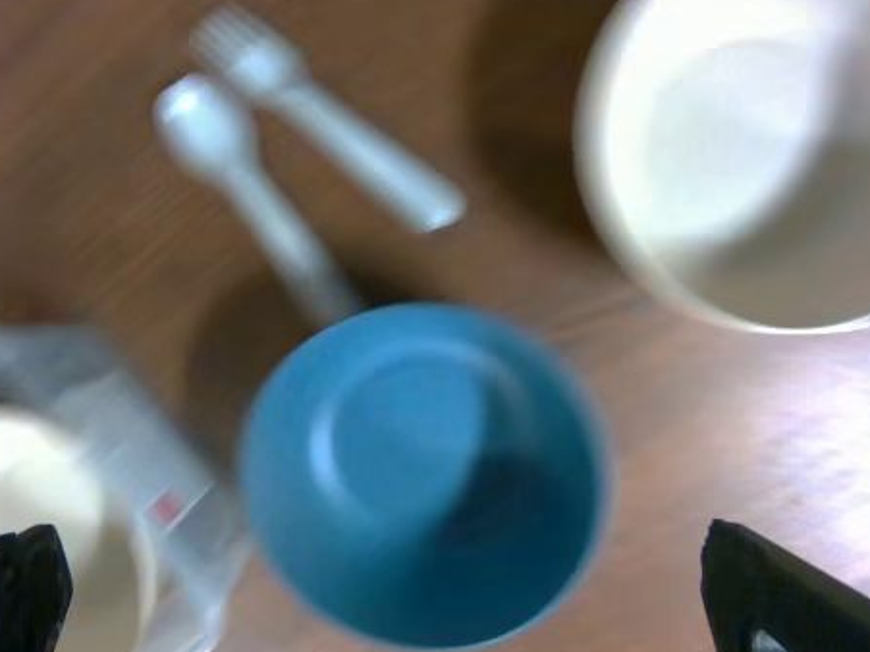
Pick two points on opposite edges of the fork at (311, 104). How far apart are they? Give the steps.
Physical size ≈ 16.8 cm
Edges: (205, 20), (453, 218)
Size in the image = √((453 − 205)² + (218 − 20)²) = 317 px
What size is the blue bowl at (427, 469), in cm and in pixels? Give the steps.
Physical size ≈ 16.8 cm
Edges: (299, 349), (554, 604)
Size in the image = √((554 − 299)² + (604 − 349)²) = 361 px
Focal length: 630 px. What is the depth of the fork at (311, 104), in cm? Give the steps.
Depth = focal length × physical size / size in the image = 630 × 16.8 / 317 = 33.4 cm
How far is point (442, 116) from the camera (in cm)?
32.2
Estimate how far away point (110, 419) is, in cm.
34.6
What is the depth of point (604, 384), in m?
0.331
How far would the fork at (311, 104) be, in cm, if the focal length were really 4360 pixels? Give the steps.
Depth = focal length × physical size / size in the image = 4360 × 16.8 / 317 = 231.1 cm
